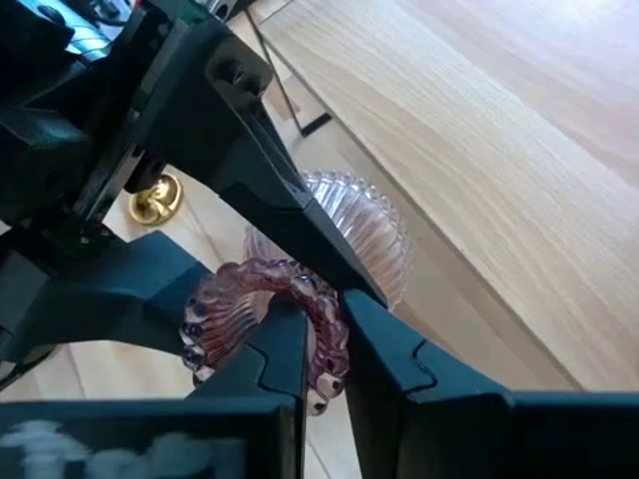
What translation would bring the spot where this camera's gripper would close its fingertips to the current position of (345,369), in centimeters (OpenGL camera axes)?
(0.3, -1.1, 1.5)

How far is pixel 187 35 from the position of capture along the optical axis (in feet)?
0.334

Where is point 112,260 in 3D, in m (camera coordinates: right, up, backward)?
(-0.063, -0.006, -0.127)

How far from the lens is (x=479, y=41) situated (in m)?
0.290

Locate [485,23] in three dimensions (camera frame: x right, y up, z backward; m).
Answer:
(0.111, 0.145, -0.295)

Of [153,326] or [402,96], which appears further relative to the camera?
[402,96]

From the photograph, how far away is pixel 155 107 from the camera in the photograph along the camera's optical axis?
10.8cm

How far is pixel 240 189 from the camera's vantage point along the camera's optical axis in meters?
0.111

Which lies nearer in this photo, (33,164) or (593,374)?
(33,164)

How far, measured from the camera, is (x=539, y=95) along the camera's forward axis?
265 mm

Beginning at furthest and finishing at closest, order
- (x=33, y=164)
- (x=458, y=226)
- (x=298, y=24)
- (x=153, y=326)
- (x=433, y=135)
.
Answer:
(x=298, y=24) > (x=433, y=135) > (x=458, y=226) > (x=153, y=326) > (x=33, y=164)

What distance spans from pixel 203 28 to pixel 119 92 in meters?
0.030

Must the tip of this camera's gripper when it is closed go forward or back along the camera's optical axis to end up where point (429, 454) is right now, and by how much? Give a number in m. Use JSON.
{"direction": "back", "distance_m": 0.051}

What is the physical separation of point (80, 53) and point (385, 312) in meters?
0.099

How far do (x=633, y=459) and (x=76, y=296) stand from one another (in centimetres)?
11.7

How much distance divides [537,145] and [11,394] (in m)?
0.530

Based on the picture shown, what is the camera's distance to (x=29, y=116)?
0.100m

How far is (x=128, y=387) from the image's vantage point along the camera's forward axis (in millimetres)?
408

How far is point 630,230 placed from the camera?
0.739ft

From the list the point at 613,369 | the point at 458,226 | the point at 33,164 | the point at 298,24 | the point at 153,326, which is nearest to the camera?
the point at 33,164

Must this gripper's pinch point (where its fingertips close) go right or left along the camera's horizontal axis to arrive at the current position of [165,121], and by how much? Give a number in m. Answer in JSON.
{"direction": "left", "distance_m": 0.042}

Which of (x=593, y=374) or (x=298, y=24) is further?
(x=298, y=24)

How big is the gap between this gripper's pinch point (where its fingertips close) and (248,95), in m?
0.064

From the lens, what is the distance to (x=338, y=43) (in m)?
0.319

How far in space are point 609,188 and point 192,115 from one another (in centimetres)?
22.4

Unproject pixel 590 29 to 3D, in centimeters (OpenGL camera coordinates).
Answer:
(16.6, 12.9, -27.5)

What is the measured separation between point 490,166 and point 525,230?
0.043 metres
